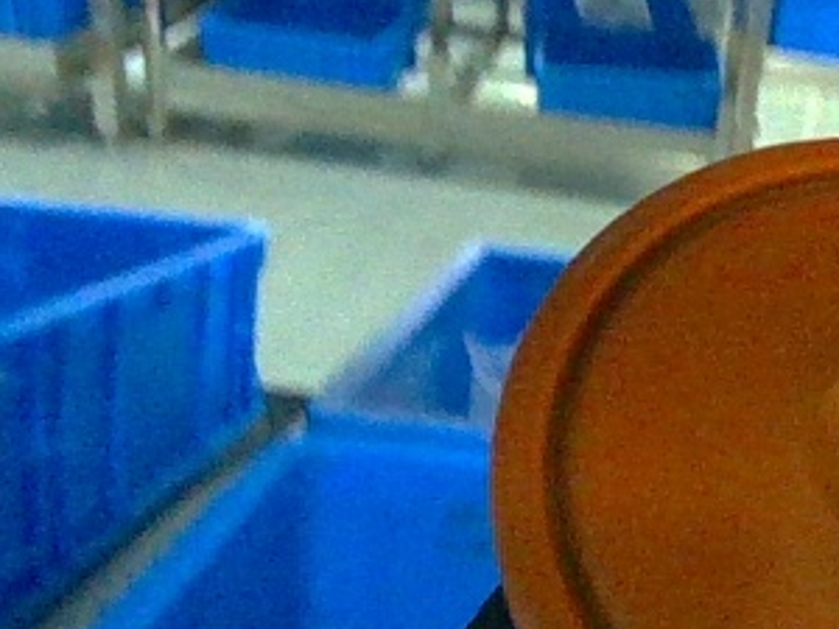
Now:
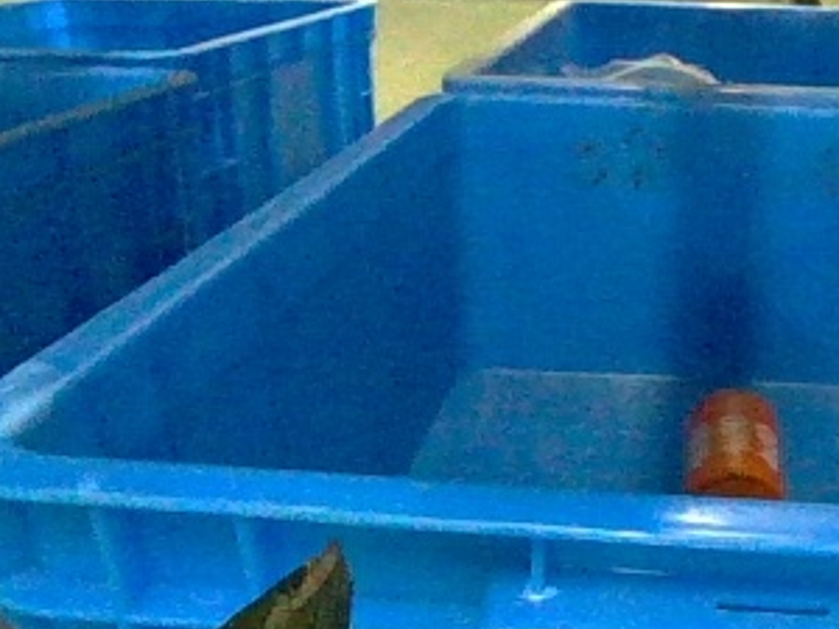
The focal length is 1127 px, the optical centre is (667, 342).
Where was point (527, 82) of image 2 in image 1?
[400, 420]
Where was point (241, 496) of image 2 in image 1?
out of view
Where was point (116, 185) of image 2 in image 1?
out of view
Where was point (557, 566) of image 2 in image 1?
out of view
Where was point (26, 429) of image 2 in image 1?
out of view
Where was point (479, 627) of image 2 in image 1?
out of view
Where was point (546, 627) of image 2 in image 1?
out of view
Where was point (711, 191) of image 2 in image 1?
hidden
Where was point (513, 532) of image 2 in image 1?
out of view
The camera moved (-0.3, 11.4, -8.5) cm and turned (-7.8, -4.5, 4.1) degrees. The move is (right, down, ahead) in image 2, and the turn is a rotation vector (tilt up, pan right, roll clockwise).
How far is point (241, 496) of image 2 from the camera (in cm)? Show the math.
In image 1: out of view, so can't triangulate
Depth ~ 19.4 cm
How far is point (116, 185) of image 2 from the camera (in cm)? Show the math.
In image 1: out of view, so can't triangulate
Depth ~ 55.6 cm
